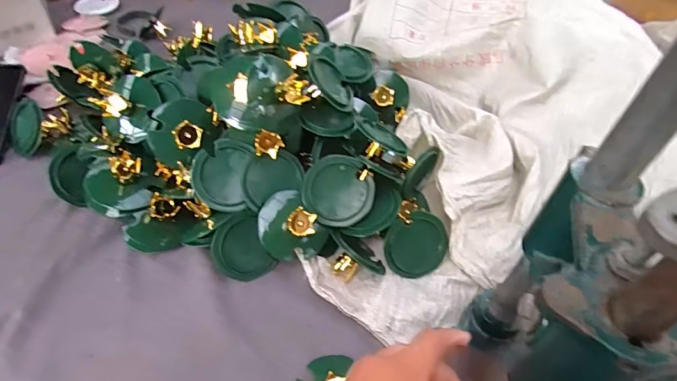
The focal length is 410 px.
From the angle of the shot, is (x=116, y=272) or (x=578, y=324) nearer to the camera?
(x=578, y=324)

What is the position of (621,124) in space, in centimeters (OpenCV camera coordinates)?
(16.3, -3.8, 23.5)

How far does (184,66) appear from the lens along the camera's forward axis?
0.50 m

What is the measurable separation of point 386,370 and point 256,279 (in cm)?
20.9

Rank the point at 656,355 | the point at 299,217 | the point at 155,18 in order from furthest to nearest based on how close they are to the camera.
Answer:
the point at 155,18 → the point at 299,217 → the point at 656,355

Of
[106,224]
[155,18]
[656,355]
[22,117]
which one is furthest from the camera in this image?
[155,18]

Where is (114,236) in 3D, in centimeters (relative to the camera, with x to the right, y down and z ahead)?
(-25.8, 5.3, 47.1)

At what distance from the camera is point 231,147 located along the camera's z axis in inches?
17.28

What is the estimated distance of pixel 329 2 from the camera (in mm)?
887

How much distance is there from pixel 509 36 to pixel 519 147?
199mm

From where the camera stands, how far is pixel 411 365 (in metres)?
0.28

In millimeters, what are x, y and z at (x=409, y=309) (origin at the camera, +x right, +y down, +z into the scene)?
(76, 126, 433)

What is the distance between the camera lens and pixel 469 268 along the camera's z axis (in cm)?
46.2

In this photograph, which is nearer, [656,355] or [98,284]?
[656,355]

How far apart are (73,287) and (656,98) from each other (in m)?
0.50

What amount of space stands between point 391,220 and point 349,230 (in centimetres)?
4.9

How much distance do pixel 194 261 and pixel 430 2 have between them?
58.1 cm

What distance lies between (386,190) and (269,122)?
5.99 inches

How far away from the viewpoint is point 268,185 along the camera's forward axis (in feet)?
1.43

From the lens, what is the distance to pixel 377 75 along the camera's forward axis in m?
0.68

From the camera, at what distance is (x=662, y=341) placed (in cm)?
18.3

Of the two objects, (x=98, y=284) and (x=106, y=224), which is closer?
(x=98, y=284)

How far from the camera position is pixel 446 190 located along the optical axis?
0.47m
